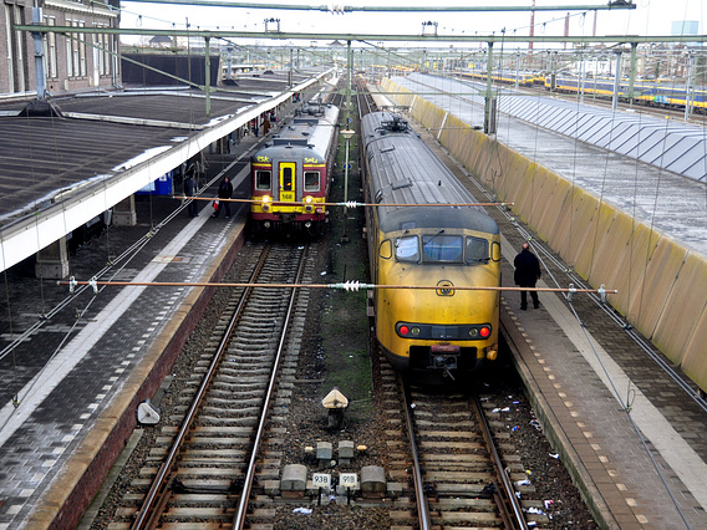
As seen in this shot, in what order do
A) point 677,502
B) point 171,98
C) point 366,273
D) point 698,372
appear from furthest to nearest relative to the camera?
point 171,98 → point 366,273 → point 698,372 → point 677,502

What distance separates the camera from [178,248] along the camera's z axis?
20.9 m

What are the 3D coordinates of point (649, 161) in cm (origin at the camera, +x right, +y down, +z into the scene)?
(910, -320, 2317)

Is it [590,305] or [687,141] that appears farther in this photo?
[687,141]

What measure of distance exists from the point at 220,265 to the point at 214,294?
1.05m

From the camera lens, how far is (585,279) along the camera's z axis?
55.8ft

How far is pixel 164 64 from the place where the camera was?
50.4m

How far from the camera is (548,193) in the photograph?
21.4 meters

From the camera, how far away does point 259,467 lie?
1026 centimetres

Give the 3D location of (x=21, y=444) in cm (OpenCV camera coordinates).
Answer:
(-430, 233, 977)

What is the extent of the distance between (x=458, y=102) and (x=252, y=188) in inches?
1138

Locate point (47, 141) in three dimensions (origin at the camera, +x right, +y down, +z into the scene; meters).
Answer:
(-7.09, -2.87, 17.50)

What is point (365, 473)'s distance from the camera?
32.4 ft

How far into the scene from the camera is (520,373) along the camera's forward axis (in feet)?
41.9

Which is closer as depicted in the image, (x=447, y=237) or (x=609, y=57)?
(x=447, y=237)

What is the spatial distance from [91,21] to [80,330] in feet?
106

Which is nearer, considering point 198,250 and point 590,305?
point 590,305

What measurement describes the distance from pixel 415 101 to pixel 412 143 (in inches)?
1518

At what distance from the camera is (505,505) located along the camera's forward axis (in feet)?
30.8

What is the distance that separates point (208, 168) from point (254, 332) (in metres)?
20.2

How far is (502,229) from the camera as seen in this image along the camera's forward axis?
23.9 metres

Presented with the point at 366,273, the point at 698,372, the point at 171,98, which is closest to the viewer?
the point at 698,372

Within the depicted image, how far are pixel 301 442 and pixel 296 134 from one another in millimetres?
15926
